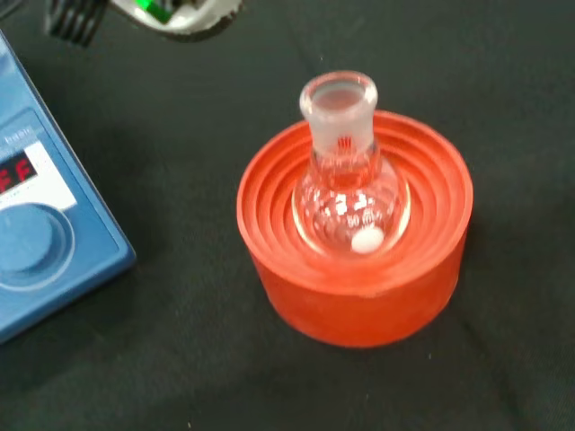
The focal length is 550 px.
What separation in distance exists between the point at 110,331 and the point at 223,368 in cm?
5.9

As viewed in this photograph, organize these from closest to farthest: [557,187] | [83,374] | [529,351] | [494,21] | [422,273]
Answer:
1. [422,273]
2. [529,351]
3. [83,374]
4. [557,187]
5. [494,21]

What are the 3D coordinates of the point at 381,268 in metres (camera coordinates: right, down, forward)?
(0.035, 0.020, 0.209)

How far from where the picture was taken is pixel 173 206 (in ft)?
0.973

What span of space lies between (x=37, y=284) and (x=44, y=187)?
4.7 centimetres

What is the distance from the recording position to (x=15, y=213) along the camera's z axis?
251mm

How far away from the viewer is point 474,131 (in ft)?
0.976

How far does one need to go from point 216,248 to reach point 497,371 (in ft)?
0.459

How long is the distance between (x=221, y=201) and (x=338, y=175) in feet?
0.344

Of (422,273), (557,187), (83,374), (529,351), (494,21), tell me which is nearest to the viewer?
(422,273)

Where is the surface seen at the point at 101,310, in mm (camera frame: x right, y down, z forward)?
(-90, 45, 264)

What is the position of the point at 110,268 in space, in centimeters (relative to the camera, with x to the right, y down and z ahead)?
(-8.3, 2.4, 25.4)

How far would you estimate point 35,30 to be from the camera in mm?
420

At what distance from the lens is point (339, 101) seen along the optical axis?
18.9 centimetres

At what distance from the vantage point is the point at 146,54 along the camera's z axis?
0.383 metres

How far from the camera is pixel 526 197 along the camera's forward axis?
26.7 centimetres

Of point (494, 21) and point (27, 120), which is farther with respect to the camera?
point (494, 21)

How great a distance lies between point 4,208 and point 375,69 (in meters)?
0.221

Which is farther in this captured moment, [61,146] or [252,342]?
[61,146]

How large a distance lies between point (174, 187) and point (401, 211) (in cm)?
14.1

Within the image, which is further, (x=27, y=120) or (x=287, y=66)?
(x=287, y=66)

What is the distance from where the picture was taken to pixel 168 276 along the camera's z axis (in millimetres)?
270

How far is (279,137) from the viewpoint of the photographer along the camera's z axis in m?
0.244
